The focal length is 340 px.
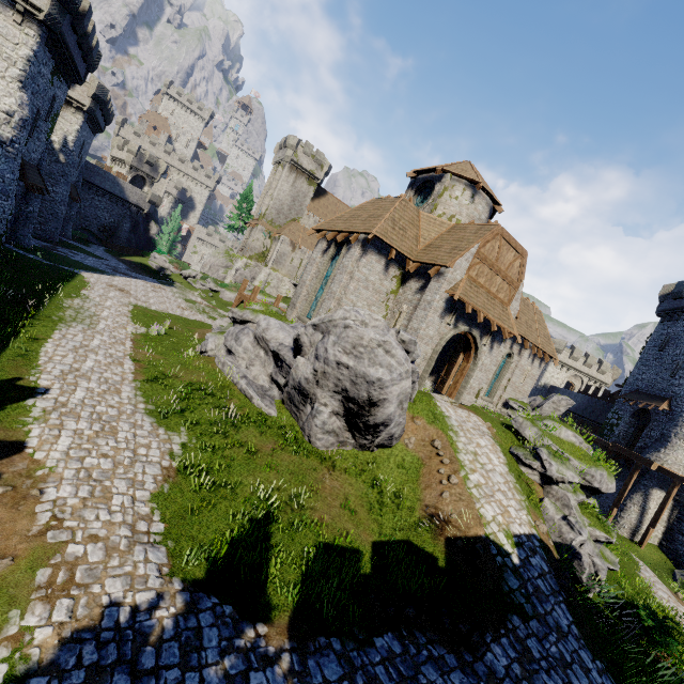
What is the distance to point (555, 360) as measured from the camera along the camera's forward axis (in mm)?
28906

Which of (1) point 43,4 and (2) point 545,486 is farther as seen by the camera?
(1) point 43,4

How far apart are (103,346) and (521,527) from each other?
1801 centimetres

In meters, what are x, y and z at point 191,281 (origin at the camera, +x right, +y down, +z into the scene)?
(-20.18, -8.12, 45.97)

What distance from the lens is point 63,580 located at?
5625 millimetres

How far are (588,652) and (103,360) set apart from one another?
18.2 meters

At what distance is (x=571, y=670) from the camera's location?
25.3ft

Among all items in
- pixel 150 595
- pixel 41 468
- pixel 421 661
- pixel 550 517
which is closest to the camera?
pixel 150 595

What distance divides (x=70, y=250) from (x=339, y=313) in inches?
1487

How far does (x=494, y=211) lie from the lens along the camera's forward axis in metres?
21.8

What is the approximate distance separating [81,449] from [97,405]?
8.04 feet

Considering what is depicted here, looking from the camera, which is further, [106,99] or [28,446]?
[106,99]

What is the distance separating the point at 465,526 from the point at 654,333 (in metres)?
37.7

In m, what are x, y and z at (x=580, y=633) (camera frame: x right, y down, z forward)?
(6.19, 7.55, 8.87)

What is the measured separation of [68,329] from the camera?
15469mm

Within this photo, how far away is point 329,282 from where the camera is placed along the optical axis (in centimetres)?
1906

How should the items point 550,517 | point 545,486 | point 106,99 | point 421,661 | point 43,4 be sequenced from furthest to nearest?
point 106,99
point 43,4
point 545,486
point 550,517
point 421,661

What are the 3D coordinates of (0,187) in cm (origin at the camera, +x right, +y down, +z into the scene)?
(-2019, -913, 2022)

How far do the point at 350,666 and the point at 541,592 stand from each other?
239 inches

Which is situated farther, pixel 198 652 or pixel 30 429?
pixel 30 429

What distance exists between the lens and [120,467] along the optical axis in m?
8.67

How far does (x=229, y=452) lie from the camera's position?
11.4 meters

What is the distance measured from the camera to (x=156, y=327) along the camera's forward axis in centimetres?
1989
